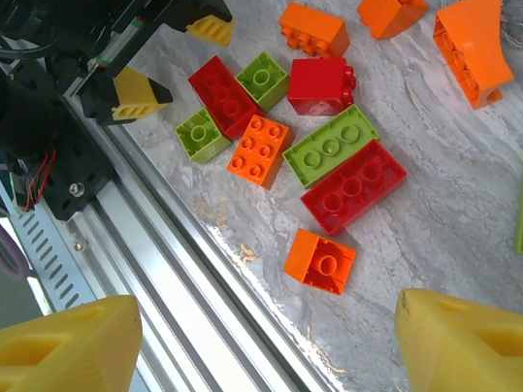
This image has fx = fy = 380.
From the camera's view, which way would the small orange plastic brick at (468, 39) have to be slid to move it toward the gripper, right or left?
left
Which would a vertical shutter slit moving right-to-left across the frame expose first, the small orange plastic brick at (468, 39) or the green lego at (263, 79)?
the small orange plastic brick
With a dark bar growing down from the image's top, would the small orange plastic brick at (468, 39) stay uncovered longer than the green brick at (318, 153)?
no
